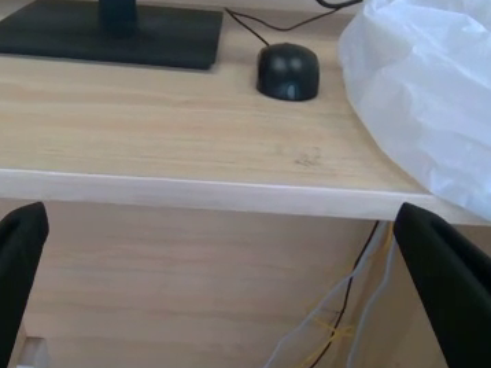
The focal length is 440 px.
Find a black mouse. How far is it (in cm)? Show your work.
Location: (288, 77)
Edges: (258, 72), (318, 72)
Span in pixels = 318 - 258 = 60 px
Real span ≈ 5.0 cm
Distance from the camera = focal length · real span / span in pixels = 440 · 5.0 / 60 = 36.7 cm
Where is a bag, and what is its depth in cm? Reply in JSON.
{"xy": [488, 94], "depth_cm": 21.4}
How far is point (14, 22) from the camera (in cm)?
45.8
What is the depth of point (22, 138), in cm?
29.4
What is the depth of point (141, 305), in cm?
94.0
